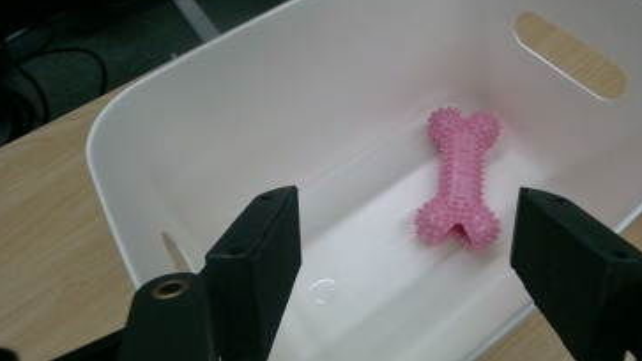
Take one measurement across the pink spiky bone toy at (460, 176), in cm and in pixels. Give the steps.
Real span ~ 9.5 cm
Edge pixels: (456, 236), (466, 116)
Apparent span = sqrt((466 - 456)**2 + (236 - 116)**2) = 120 px
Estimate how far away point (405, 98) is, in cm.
31.3
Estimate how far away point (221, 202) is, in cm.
26.0
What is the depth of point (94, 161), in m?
0.157
